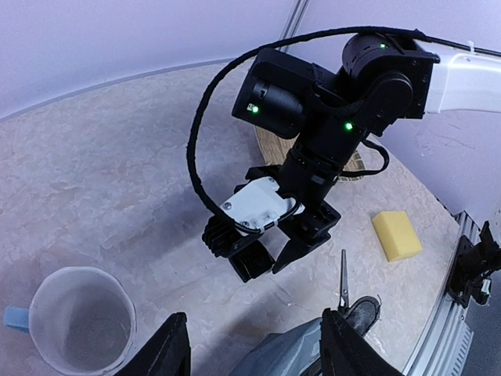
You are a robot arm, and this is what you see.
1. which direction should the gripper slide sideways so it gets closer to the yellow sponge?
right
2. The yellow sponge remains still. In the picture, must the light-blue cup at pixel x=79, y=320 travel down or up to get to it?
up
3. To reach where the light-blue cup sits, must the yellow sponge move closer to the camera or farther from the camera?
closer
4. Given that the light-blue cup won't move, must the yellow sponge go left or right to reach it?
left
